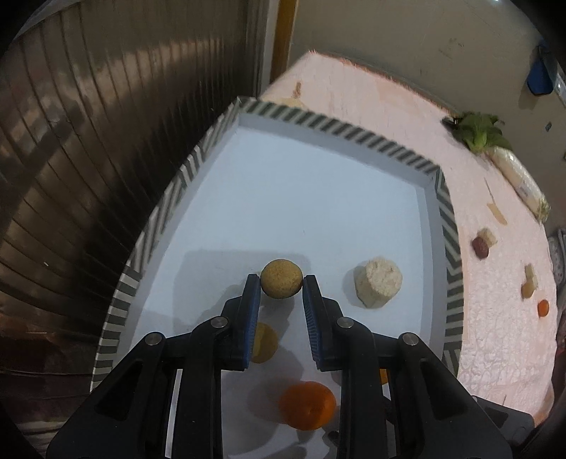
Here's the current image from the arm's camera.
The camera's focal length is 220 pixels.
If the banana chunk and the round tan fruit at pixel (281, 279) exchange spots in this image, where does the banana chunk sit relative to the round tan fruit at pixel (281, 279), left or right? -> left
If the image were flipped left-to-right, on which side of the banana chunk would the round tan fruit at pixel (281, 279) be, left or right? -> right
